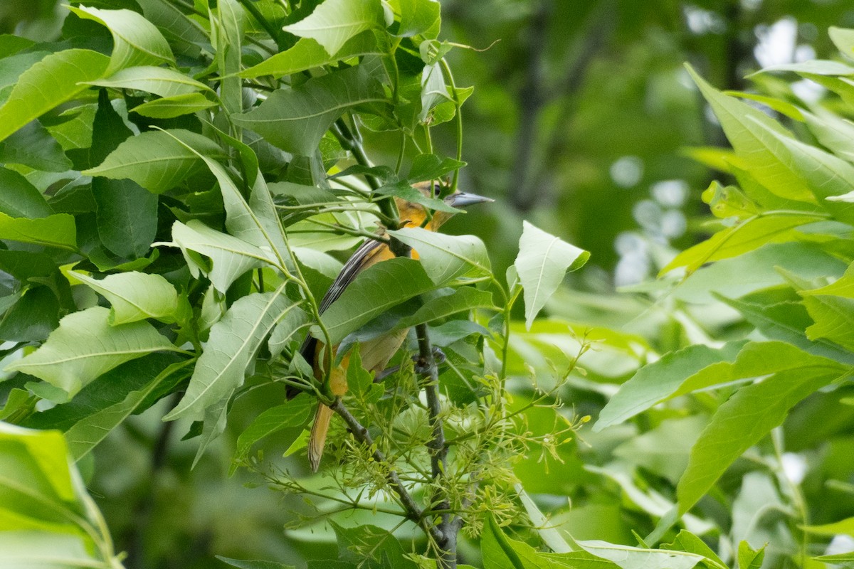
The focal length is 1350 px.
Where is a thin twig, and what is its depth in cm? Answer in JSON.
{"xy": [391, 474], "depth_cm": 68.0}
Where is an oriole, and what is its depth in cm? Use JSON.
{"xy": [381, 343], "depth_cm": 75.9}
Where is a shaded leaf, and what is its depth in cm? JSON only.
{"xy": [311, 108], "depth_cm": 64.4}
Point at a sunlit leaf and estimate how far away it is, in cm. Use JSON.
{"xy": [746, 424], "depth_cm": 71.0}
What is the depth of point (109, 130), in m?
0.65
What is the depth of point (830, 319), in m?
0.69
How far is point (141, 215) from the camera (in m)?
0.64
